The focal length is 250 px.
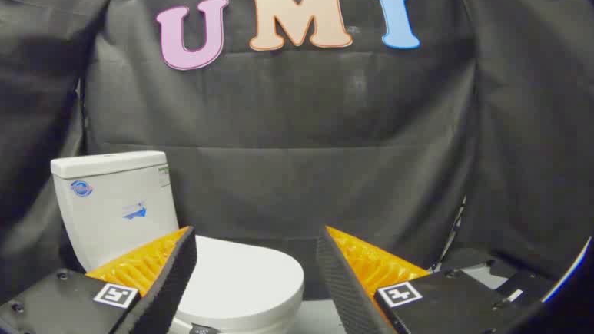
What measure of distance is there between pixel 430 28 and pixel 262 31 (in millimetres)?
606

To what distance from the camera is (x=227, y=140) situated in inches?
31.72

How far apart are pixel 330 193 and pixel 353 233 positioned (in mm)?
199

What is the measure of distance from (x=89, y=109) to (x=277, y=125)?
800 mm

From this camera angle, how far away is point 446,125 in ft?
2.477

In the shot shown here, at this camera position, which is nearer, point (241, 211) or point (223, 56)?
point (223, 56)

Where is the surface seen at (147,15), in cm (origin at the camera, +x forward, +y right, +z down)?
(69.8, -58.5, -68.5)

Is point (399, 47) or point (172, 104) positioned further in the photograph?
point (172, 104)

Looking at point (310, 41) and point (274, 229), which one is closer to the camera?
point (310, 41)

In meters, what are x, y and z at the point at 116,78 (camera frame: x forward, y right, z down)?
(0.745, -0.707, -0.382)

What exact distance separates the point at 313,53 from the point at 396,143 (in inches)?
16.84

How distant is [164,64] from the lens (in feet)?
2.472

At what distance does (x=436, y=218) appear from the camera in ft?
2.740

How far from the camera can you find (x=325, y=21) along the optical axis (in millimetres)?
680

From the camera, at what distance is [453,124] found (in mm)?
746

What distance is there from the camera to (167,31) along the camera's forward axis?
71.7 centimetres

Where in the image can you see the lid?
[246,282]

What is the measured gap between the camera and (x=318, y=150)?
0.803m
